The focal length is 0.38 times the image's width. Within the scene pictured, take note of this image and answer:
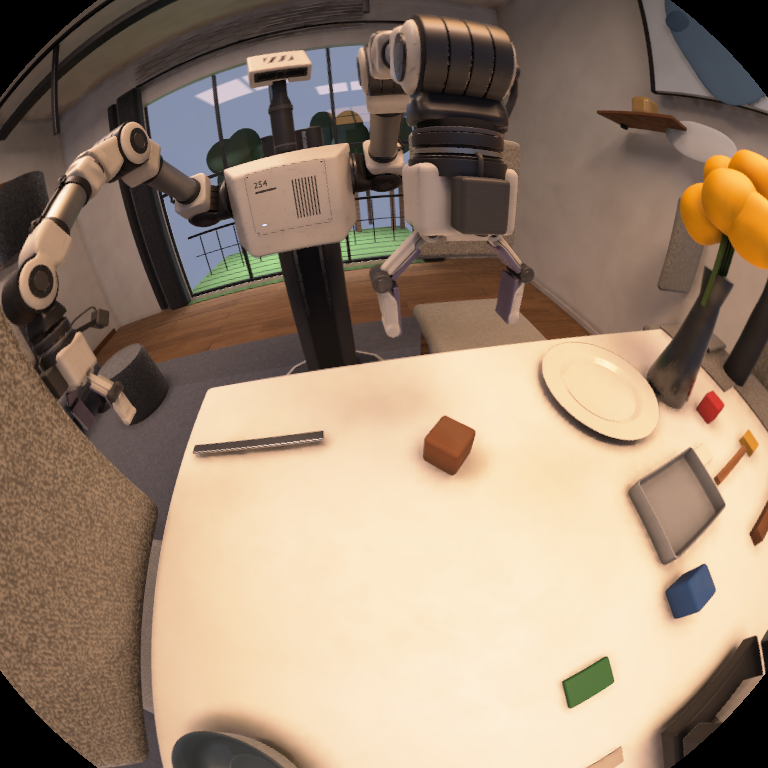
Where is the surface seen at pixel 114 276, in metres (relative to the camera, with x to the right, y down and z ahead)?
(-3.455, -1.378, 2.365)

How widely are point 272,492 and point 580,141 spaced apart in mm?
2731

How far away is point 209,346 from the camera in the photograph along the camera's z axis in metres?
2.055

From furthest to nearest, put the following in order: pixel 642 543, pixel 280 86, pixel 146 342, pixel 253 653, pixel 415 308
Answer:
pixel 146 342
pixel 415 308
pixel 280 86
pixel 642 543
pixel 253 653

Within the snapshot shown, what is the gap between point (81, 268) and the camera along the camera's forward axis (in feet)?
6.379

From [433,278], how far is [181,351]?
2.427m

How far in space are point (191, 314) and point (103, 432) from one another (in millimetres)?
1680

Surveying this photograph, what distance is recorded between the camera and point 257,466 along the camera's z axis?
0.373m

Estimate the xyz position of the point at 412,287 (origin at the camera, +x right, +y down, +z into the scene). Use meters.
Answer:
(0.259, -0.877, 2.517)

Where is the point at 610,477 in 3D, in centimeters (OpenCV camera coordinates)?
(32.3, 13.3, 30.8)

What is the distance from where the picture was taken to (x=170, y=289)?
8.588ft

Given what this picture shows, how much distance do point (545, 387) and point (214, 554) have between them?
1.848ft

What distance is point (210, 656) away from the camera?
17.3cm

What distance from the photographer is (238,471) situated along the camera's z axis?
1.203 feet

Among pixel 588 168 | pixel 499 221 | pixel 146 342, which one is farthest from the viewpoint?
pixel 146 342

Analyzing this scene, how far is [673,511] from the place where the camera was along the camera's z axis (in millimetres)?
237

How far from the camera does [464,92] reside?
0.356 feet

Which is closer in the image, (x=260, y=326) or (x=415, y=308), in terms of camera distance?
(x=415, y=308)

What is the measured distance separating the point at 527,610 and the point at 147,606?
0.727 meters

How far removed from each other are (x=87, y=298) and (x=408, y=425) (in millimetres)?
4281

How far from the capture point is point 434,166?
137 millimetres

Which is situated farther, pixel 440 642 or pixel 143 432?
pixel 143 432

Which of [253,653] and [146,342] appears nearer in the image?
[253,653]
